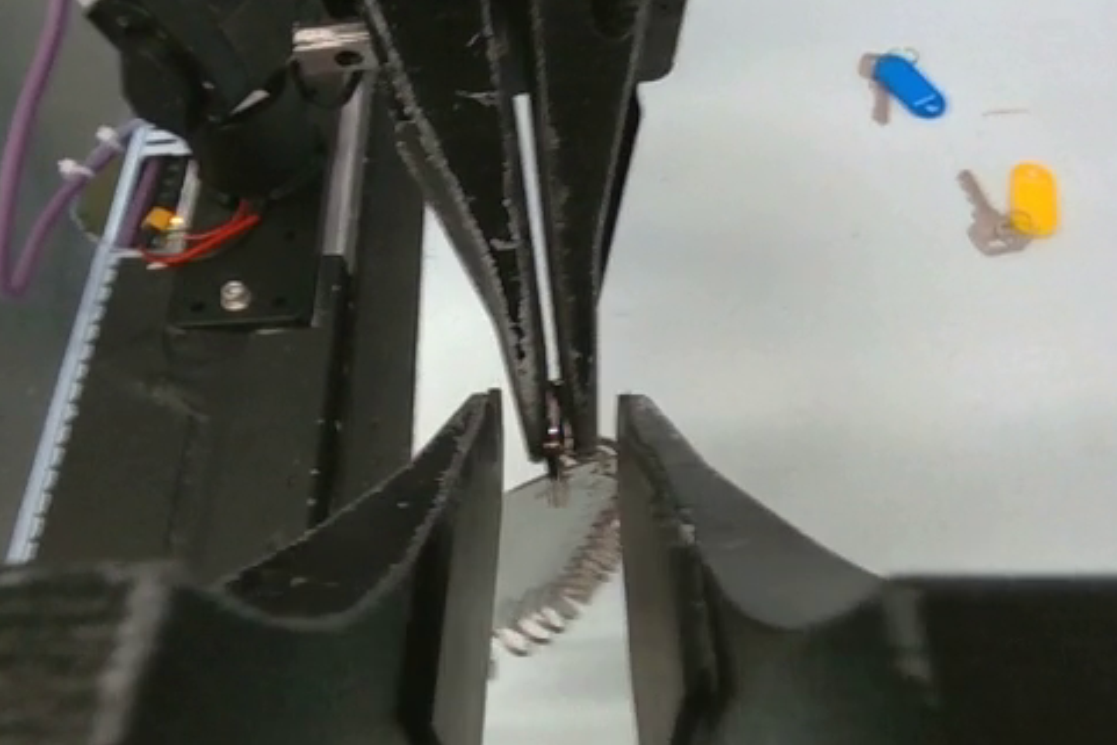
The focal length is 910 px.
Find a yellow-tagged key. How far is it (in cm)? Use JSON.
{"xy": [1032, 182], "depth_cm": 45.4}
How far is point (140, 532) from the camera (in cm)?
37.9
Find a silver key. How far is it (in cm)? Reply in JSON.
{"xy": [997, 235], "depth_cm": 44.1}
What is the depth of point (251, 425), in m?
0.405
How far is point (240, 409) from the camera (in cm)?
40.9
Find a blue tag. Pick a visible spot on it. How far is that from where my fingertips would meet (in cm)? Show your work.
Where the fingertips would meet: pixel (558, 412), depth ~ 14.9 cm
Blue tag: pixel (892, 73), depth ~ 49.7 cm
Ahead = object depth - fingertip depth = 49.7 - 14.9 = 34.8 cm
Right of the fingertips ~ 18.1 cm
Down from the fingertips ~ -14.7 cm
Distance = sqrt(ahead**2 + right**2 + down**2) = sqrt(34.8**2 + 18.1**2 + (-14.7)**2) = 41.9 cm
